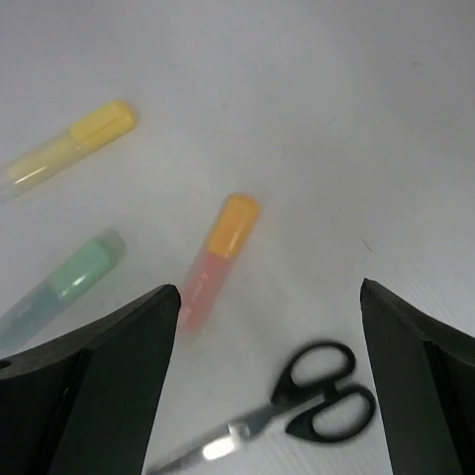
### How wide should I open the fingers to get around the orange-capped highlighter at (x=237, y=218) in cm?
Around 2.4 centimetres

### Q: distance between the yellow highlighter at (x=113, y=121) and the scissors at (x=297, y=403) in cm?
Around 24.2 centimetres

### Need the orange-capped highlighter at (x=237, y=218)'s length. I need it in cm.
Around 10.4 centimetres

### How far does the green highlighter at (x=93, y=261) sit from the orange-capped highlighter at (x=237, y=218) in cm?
Around 10.5 centimetres

